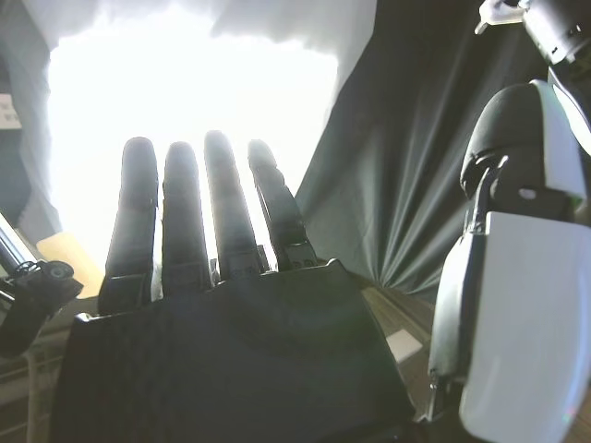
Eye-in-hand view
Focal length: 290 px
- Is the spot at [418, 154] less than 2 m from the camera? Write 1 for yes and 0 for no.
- 1
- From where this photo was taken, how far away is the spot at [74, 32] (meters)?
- Approximately 0.354 m
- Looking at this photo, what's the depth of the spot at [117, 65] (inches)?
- Approximately 15.8 in
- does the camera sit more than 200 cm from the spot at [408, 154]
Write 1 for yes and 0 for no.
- 0
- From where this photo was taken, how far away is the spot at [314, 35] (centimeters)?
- Approximately 52.3 cm
